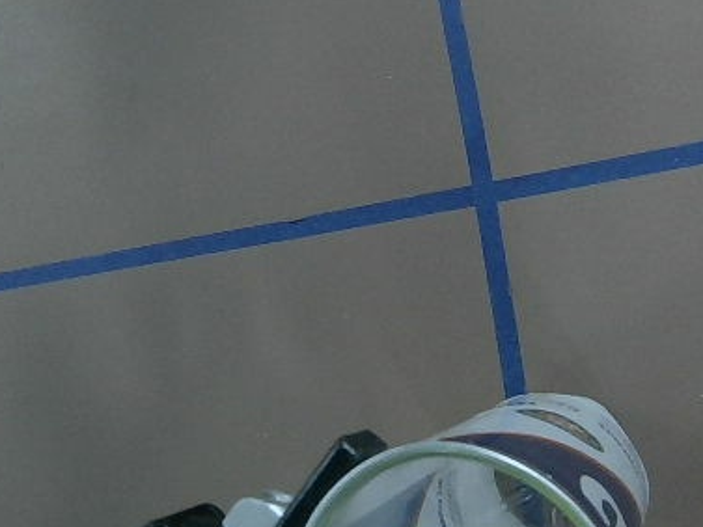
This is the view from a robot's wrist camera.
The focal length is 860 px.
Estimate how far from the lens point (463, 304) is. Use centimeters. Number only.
40.3

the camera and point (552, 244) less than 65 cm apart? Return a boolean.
true

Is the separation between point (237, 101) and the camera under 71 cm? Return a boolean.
true

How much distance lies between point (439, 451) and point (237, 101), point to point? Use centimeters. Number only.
28.2

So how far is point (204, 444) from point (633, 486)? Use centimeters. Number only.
24.9

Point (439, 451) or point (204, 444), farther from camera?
point (204, 444)

